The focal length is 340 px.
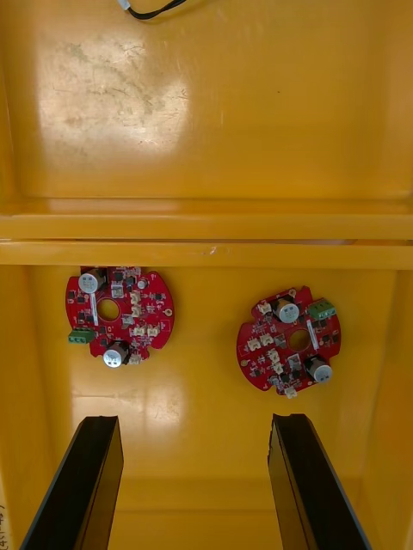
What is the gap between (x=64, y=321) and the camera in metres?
0.283

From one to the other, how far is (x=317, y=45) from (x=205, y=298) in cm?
20.1

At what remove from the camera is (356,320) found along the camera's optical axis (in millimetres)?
284

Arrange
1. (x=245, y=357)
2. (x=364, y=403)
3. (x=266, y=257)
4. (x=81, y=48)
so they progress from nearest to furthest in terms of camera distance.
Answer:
1. (x=266, y=257)
2. (x=81, y=48)
3. (x=245, y=357)
4. (x=364, y=403)

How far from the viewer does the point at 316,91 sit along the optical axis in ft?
0.782

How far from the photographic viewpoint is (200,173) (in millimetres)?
252

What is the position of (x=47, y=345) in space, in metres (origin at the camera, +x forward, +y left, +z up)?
(0.288, 0.129, -0.068)

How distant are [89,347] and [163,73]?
0.222 m

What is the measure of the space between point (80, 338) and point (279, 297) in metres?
0.164

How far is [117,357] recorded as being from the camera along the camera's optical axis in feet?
0.875

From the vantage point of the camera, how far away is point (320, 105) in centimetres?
24.0

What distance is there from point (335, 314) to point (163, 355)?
14.7 centimetres

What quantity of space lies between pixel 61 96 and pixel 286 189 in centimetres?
17.6

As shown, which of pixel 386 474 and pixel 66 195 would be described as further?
pixel 386 474

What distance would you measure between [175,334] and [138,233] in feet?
0.381

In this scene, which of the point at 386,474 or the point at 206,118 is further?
the point at 386,474

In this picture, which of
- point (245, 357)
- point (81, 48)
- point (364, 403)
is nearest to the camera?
point (81, 48)

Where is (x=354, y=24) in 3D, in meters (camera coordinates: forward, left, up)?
(0.227, -0.106, 0.165)

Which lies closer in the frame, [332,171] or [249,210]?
[249,210]

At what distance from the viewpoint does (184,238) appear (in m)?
0.201

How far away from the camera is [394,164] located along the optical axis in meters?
0.251

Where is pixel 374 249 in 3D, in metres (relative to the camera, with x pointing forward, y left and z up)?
(0.202, -0.106, 0.010)

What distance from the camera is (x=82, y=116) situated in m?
0.241
